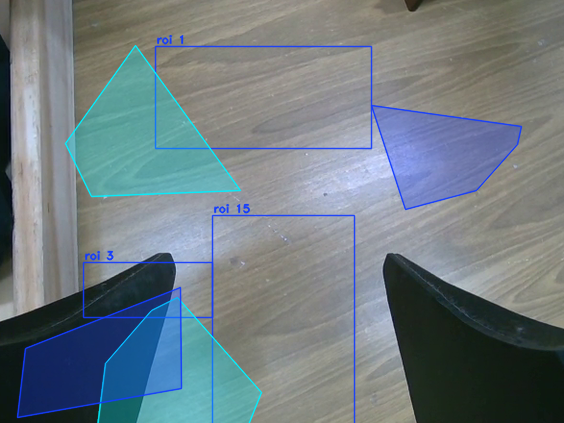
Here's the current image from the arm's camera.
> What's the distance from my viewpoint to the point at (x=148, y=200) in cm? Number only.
28.8
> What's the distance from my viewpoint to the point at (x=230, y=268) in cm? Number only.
28.9
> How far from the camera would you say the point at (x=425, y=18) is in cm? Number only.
33.0
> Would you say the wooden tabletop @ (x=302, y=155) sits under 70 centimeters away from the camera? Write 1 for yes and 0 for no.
1
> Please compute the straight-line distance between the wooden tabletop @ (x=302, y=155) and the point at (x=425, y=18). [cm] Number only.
17.0
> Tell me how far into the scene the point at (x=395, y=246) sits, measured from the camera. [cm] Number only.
30.6
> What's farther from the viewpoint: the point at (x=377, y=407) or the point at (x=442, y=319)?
point at (x=377, y=407)
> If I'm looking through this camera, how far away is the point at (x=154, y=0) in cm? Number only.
30.3
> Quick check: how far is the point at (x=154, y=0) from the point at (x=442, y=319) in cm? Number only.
32.1
